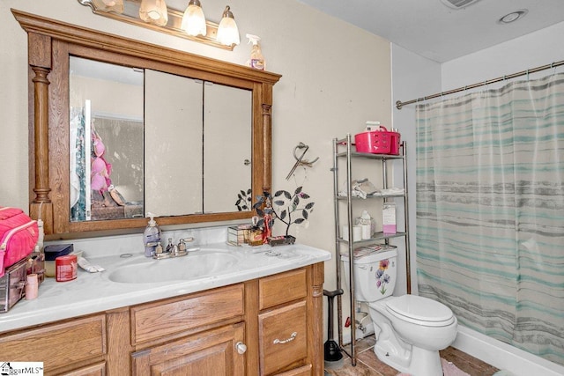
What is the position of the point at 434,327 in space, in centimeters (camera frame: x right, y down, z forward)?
(88, 81, 164)

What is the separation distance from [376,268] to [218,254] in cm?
122

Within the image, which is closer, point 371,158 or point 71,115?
point 71,115

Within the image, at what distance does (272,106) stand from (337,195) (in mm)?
796

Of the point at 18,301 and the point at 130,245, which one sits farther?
the point at 130,245

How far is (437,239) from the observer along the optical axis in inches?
91.5

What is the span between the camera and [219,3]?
1.63m

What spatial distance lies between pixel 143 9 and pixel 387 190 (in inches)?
76.8

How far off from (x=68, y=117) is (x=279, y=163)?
3.66 feet

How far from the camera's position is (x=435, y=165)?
2324 millimetres

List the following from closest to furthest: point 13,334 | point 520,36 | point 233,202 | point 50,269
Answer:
point 13,334
point 50,269
point 233,202
point 520,36

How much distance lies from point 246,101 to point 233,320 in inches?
46.1

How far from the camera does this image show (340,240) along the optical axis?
2072mm

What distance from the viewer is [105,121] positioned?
4.22 feet

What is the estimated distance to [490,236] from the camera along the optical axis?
2.04 metres

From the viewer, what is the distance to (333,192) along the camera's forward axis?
213 centimetres

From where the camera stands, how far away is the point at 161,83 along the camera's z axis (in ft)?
4.64

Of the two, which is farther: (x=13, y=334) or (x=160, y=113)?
(x=160, y=113)

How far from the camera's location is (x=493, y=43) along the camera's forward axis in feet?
8.04

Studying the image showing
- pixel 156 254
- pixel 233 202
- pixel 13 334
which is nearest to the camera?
pixel 13 334

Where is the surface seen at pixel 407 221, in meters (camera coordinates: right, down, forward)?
(1.00, 0.27, 2.27)

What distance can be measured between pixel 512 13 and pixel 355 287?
89.2 inches

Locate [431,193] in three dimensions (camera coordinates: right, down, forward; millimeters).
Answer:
(1245, 44, 2363)
